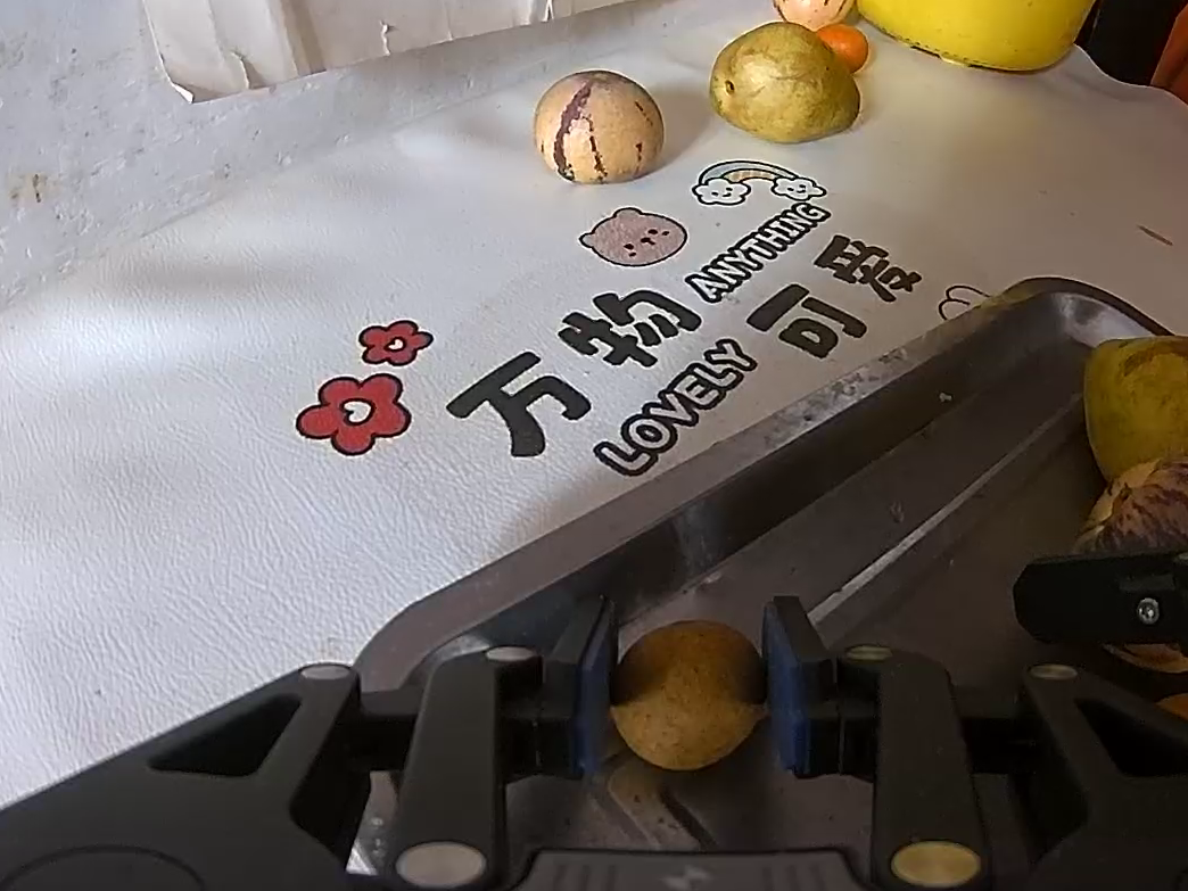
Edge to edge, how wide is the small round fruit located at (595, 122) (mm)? 50 mm
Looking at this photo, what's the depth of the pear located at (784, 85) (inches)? 13.4 in
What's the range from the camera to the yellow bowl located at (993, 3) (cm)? 44.5 cm
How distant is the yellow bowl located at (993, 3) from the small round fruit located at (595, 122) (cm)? 29.9 cm
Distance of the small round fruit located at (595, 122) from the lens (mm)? 301 mm
